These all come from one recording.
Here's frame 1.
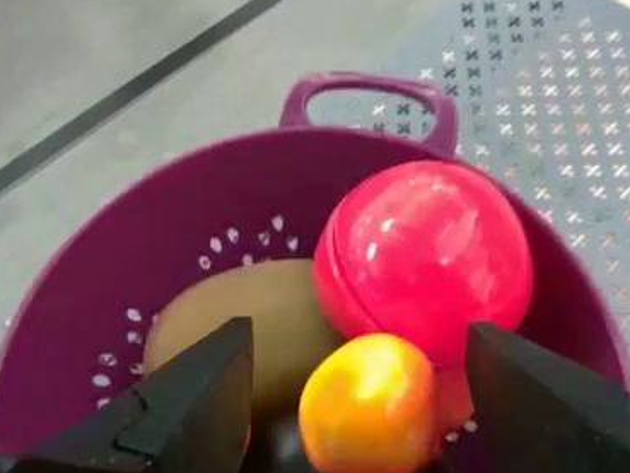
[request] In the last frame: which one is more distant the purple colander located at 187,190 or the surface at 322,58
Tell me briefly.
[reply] The surface at 322,58 is further away.
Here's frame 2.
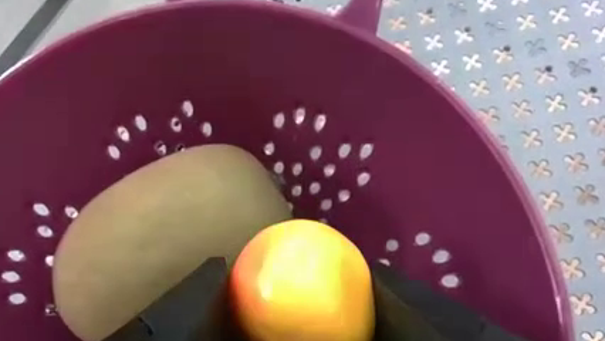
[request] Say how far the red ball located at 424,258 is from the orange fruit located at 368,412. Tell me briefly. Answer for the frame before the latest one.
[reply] ~3.7cm
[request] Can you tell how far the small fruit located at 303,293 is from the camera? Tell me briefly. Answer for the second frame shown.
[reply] About 8.4cm.
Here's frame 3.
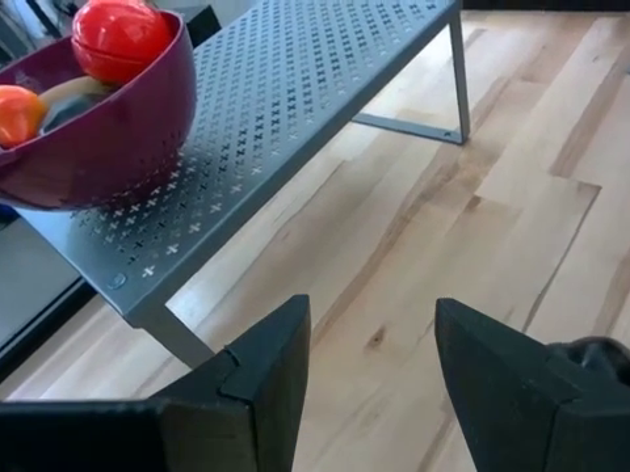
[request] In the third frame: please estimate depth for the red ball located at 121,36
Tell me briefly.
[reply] 23.7cm from the camera.
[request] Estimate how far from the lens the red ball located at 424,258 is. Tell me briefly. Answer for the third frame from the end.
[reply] That's 12.5cm.
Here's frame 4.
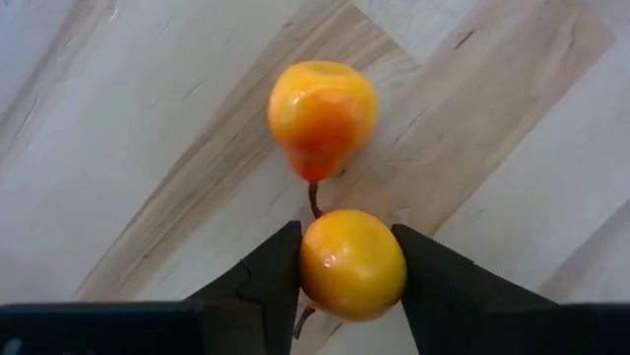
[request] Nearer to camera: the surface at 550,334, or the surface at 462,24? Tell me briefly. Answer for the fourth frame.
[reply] The surface at 550,334 is closer to the camera.
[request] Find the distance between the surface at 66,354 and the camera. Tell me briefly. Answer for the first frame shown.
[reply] 14.9cm, roughly.
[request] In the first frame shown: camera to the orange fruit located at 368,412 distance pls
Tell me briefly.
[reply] The depth is 10.7cm.
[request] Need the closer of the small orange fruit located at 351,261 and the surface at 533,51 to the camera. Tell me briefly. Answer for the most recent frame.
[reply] The small orange fruit located at 351,261.
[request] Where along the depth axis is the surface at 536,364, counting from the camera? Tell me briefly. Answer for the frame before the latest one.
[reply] Depth: 6.7cm.
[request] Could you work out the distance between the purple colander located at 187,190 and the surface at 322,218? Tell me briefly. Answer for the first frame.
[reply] I'd say 4.3cm.
